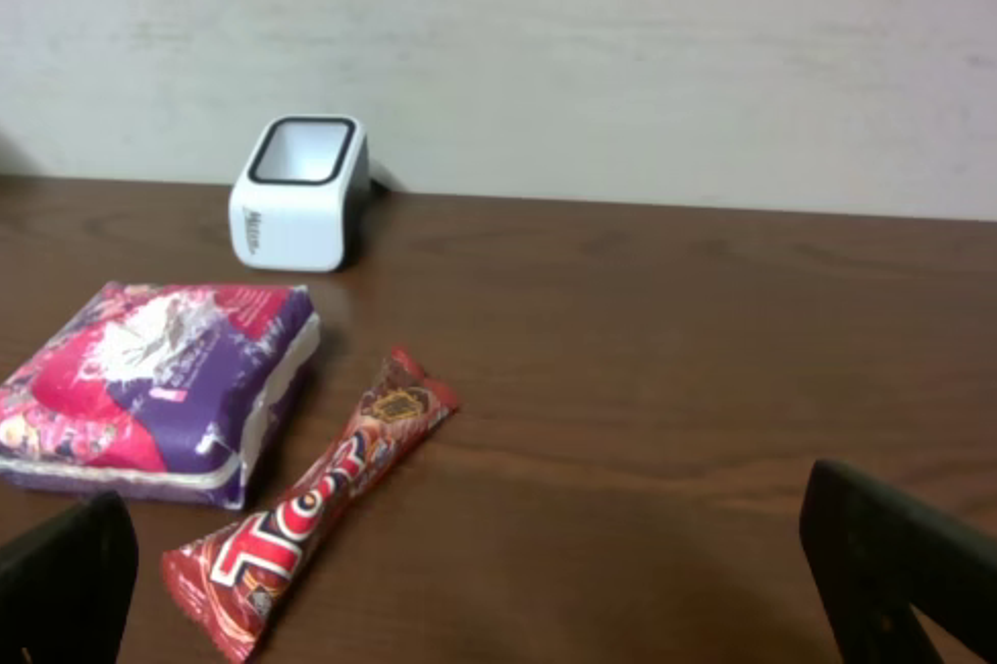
The z-distance from the camera to the purple pack at <141, 408> is 28.8 cm.
The arm's lateral step to align the jaws with the purple pack at <141, 408> is 13.6 cm to the left.
